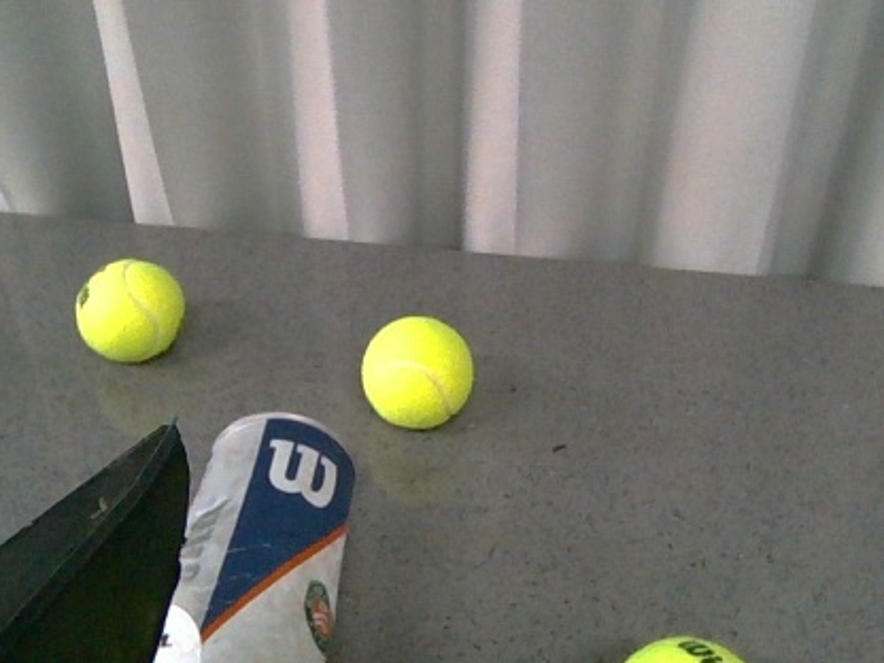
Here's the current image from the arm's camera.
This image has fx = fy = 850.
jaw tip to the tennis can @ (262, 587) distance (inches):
11
